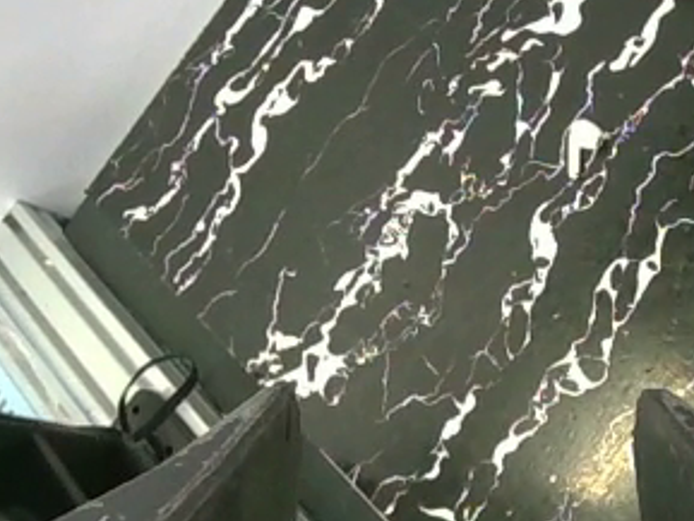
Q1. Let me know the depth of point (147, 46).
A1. Looks like 71.6 cm.

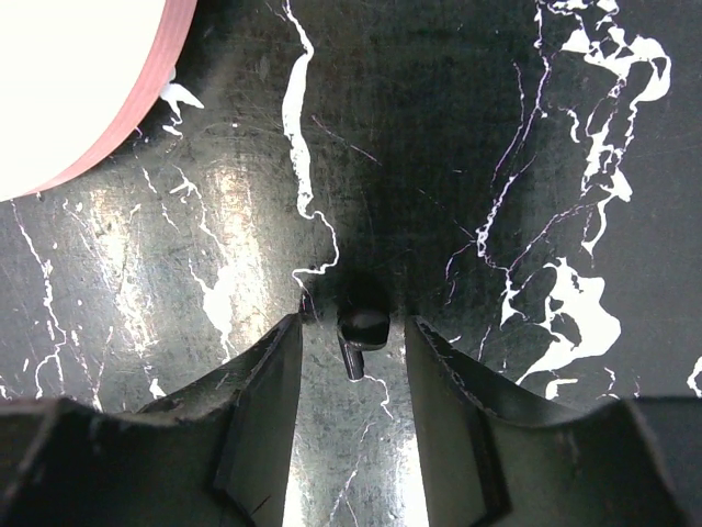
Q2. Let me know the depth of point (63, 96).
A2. Looks like 10.5 cm.

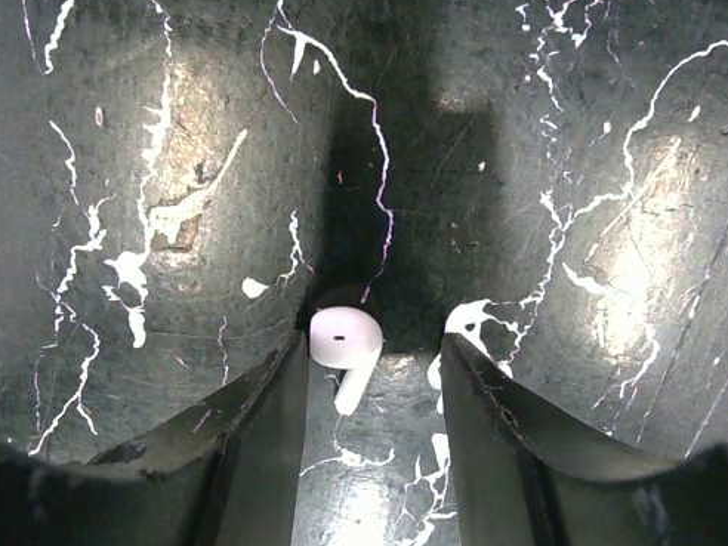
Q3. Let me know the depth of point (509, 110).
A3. Looks like 13.1 cm.

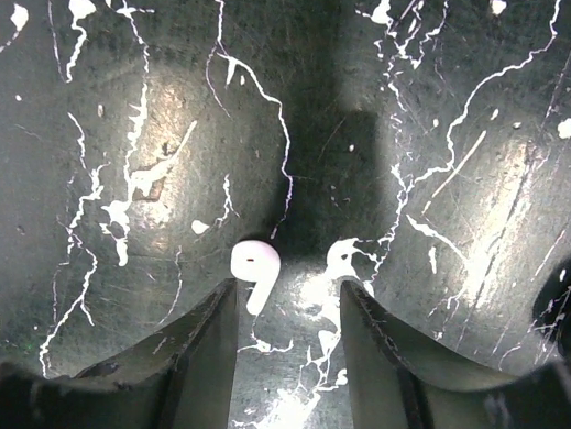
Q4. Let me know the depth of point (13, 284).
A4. Looks like 17.4 cm.

